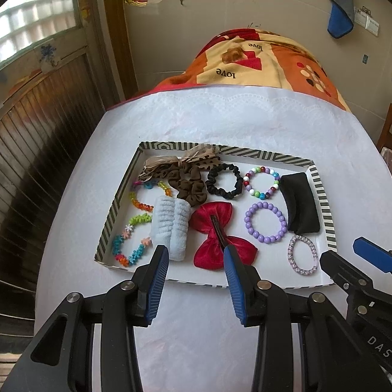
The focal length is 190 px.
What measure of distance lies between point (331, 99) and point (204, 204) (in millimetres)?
539

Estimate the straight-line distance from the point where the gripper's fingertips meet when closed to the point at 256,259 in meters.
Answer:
0.14

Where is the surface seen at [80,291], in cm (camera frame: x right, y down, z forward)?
(-17.0, 13.8, 20.9)

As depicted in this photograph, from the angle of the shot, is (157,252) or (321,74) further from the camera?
(321,74)

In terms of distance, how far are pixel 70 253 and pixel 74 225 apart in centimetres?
5.2

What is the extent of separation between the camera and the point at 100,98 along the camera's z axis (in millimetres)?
532

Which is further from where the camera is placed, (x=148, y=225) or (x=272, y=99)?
(x=272, y=99)

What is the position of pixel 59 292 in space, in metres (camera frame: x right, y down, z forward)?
(-0.215, 0.149, 0.201)

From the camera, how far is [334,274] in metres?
0.10

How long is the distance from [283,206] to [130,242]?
9.71 inches

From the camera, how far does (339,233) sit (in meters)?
0.25

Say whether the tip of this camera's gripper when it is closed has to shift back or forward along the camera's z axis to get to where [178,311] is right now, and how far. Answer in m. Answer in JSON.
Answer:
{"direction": "forward", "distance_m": 0.072}

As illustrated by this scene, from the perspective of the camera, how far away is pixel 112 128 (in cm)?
40.0

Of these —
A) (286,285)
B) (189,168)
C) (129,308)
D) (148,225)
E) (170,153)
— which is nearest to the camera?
(129,308)

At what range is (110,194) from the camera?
0.30 m

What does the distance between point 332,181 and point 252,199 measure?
0.667 feet

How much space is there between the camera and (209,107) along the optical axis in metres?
0.39

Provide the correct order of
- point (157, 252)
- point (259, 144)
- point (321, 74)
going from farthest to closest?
point (321, 74)
point (259, 144)
point (157, 252)

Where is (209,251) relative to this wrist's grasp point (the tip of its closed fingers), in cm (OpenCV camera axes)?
(1.7, 3.2, 10.3)

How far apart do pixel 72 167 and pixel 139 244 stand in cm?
37.5

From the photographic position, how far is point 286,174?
0.32m

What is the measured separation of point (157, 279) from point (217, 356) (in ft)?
0.59

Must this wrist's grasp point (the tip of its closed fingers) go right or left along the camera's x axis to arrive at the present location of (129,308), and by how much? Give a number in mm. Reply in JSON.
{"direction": "left", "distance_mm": 29}

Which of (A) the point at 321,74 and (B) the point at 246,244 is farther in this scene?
(A) the point at 321,74

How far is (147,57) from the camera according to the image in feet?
1.94

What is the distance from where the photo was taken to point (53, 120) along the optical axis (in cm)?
34.3

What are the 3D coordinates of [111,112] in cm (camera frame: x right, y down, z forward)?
(-22.8, -22.7, 42.8)
